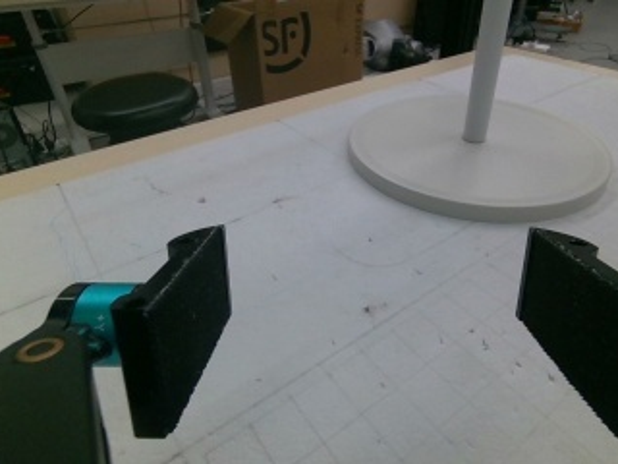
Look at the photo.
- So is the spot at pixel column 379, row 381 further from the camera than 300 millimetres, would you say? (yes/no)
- No.
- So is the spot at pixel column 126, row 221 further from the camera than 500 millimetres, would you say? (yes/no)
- No.
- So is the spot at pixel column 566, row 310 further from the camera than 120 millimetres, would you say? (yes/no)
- No.
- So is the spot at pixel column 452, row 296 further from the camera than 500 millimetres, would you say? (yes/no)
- No.
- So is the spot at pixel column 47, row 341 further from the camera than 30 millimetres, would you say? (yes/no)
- Yes.
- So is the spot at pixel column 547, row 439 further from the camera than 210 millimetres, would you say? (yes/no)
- No.
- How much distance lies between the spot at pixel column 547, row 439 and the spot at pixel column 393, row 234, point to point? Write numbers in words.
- One hundred forty-two millimetres.
